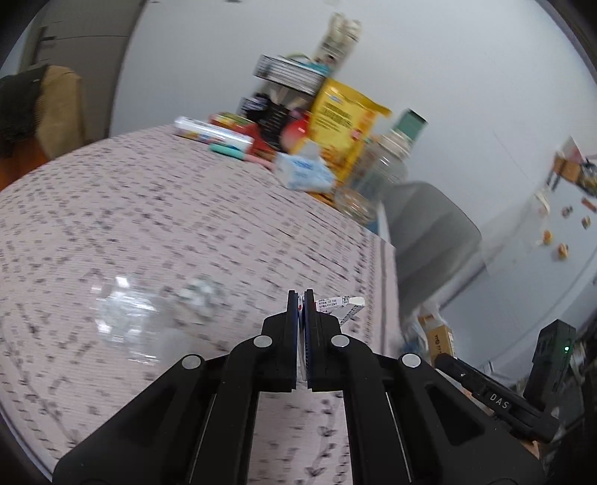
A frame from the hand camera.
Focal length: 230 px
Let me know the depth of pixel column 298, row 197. About 49.3 centimeters.
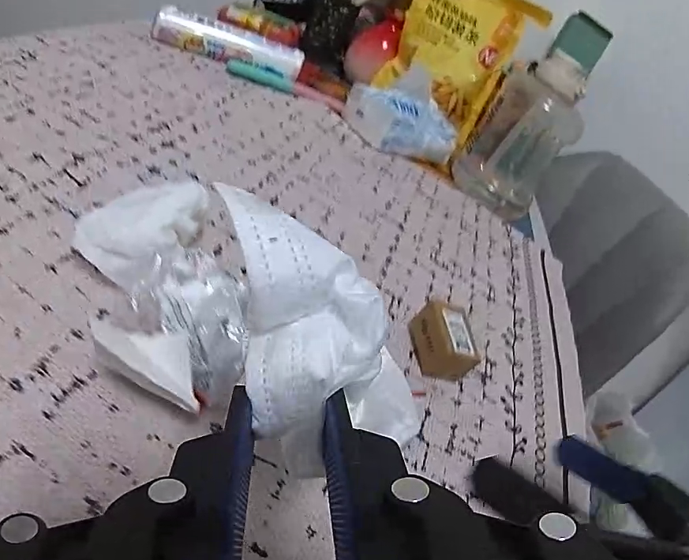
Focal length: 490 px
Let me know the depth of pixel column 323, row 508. About 20.5 centimeters.
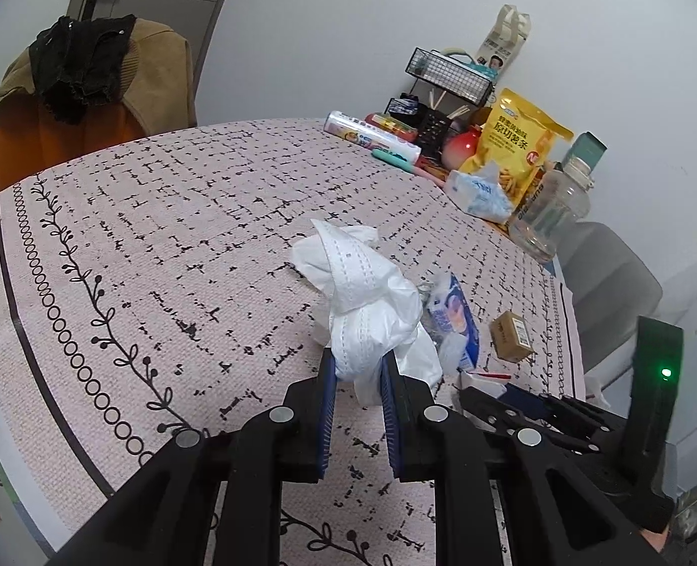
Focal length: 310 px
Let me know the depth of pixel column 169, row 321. About 17.9 centimeters.
